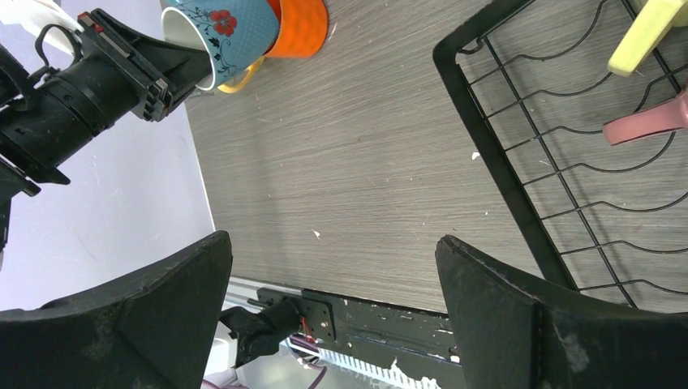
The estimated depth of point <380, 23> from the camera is 40.3 cm.
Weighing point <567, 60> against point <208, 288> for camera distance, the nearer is point <208, 288>.
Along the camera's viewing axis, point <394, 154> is 43.2 cm out.
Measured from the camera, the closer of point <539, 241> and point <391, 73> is point <539, 241>.
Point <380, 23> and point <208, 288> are 37.7 cm apart.
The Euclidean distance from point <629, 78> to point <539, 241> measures 14.1 cm.
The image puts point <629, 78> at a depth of 26.0 cm.
